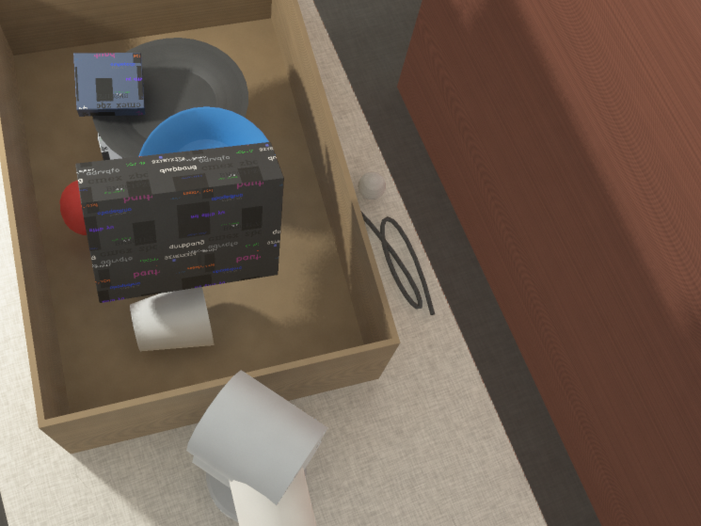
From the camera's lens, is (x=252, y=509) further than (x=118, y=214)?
No

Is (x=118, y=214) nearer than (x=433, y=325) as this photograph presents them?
Yes

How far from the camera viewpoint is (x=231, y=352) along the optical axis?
1.09 metres

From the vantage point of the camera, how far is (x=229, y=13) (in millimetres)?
1264

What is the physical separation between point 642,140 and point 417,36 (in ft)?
2.56

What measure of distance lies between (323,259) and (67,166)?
0.38 m

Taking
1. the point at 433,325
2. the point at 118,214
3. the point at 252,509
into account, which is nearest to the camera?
the point at 252,509

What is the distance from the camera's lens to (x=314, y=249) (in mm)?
1163

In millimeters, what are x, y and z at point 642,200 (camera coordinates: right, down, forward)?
(436, -93, 1237)

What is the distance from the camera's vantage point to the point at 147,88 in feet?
3.60

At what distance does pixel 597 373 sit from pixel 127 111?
963 mm

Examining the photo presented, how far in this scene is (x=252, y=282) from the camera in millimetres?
1134

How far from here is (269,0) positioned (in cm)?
126.0

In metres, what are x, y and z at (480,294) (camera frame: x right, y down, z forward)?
(0.294, 0.070, 1.878)

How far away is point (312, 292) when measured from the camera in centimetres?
113.9

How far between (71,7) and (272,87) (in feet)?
0.98

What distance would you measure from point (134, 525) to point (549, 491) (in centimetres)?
100.4

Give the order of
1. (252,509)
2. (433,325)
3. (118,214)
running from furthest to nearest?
(433,325) > (118,214) > (252,509)

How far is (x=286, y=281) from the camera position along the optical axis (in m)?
1.14

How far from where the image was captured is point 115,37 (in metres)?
1.25

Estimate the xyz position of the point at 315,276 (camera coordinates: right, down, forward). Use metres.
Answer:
(-0.048, 0.018, 1.148)

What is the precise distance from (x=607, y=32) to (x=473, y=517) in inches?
27.68
